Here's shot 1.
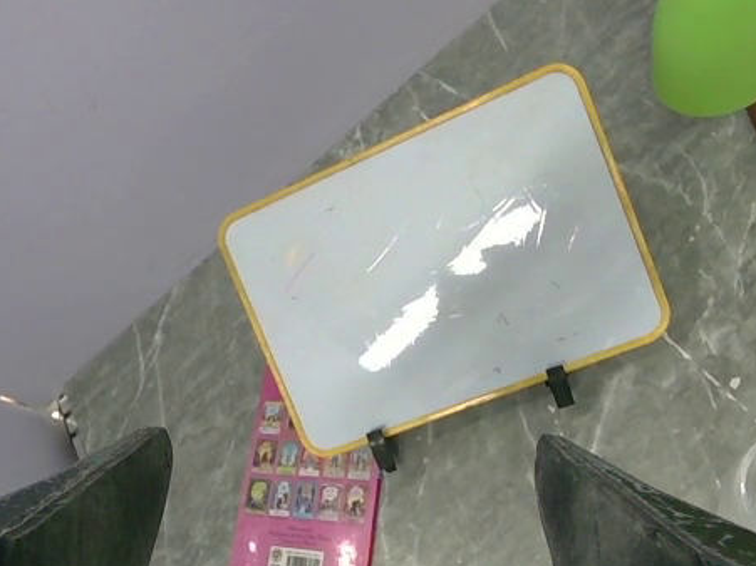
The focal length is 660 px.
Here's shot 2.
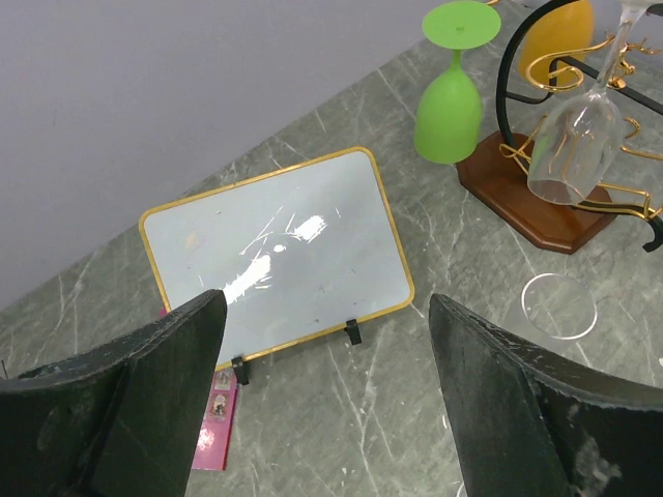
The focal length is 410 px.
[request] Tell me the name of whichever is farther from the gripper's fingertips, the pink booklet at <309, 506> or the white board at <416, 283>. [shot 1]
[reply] the pink booklet
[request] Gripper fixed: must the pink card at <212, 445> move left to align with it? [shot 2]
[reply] no
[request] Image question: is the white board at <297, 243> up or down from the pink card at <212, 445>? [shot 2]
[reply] up
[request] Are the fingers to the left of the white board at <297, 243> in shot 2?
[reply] no
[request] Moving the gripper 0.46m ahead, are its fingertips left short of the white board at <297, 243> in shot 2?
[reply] no
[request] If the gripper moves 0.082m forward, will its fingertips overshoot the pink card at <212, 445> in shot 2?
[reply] yes
